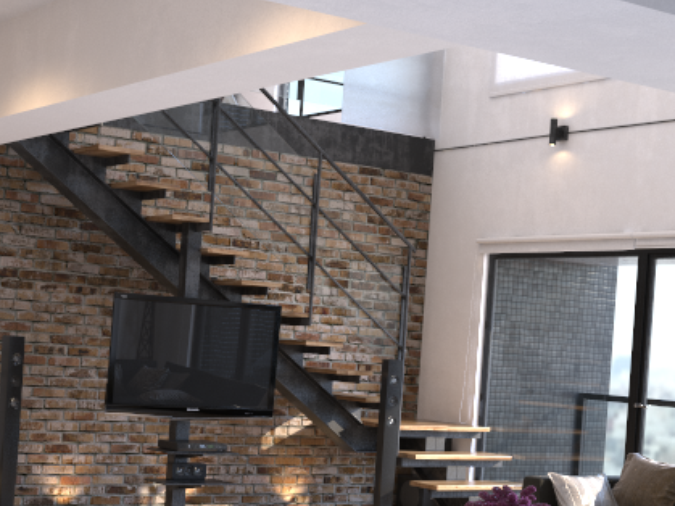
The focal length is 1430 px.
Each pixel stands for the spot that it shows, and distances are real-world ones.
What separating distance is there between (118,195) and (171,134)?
1.92ft

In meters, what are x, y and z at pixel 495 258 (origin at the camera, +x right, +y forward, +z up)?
(1.19, 10.75, -0.05)

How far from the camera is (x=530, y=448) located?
33.6ft

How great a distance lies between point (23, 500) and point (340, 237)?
108 inches

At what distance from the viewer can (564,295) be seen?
10102 millimetres

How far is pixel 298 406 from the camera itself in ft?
33.3

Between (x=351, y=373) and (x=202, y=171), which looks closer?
(x=202, y=171)

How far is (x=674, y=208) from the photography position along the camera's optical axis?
30.3ft

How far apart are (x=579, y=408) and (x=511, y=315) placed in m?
1.01

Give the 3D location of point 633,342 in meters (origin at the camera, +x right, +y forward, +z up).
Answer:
(1.98, 9.47, -0.60)

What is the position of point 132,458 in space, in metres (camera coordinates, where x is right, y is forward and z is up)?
(-1.42, 9.88, -1.43)

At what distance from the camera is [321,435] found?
10762 mm

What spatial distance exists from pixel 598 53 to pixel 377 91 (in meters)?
7.43

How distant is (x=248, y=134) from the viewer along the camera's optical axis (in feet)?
30.6

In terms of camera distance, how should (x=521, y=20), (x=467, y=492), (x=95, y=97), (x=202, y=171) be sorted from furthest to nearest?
(x=467, y=492) > (x=202, y=171) > (x=95, y=97) > (x=521, y=20)

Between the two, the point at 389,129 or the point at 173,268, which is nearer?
the point at 173,268

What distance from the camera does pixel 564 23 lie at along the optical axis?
335cm

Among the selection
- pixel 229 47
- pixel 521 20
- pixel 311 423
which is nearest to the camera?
pixel 521 20

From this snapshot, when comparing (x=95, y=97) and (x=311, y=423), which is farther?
(x=311, y=423)

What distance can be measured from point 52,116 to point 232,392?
3.16 meters

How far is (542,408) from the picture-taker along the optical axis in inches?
401

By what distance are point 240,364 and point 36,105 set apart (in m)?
3.33

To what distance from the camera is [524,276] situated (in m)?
10.5
